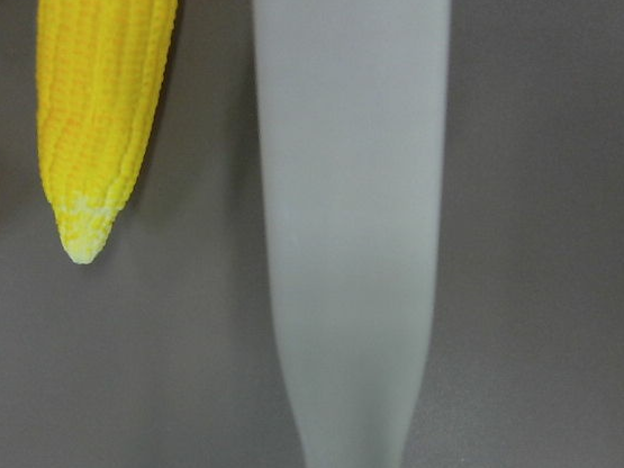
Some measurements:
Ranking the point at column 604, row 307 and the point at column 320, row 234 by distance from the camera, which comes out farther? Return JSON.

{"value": "point at column 604, row 307"}

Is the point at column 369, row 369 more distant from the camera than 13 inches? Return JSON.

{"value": false}

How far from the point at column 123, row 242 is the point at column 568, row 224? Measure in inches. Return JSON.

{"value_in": 8.5}

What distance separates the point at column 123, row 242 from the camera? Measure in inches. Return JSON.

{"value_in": 10.6}

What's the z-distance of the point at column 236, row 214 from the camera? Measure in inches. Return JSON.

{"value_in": 10.1}

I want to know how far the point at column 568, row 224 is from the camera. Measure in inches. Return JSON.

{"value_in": 9.4}

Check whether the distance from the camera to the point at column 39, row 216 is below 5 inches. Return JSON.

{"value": false}

